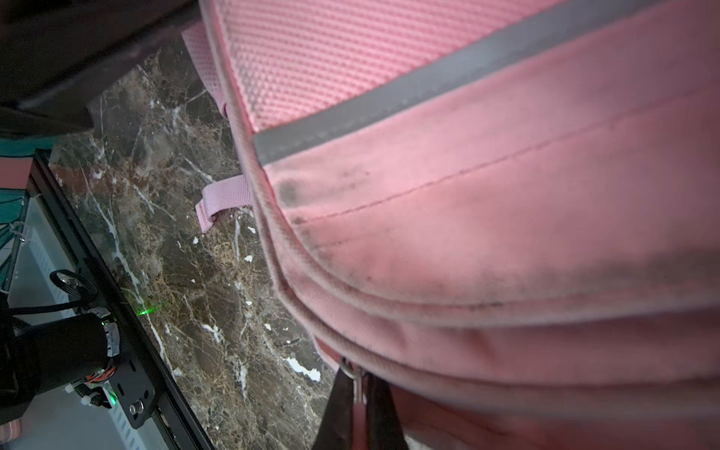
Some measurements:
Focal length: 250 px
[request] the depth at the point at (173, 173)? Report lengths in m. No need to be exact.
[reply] 0.25 m
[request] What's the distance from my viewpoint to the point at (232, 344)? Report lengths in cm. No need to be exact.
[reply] 22 cm
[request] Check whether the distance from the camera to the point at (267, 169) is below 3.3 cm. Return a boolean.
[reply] false
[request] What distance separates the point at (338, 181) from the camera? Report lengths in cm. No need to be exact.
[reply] 6 cm
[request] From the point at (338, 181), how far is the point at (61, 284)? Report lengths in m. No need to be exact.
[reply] 0.44 m
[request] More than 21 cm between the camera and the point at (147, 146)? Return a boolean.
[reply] true
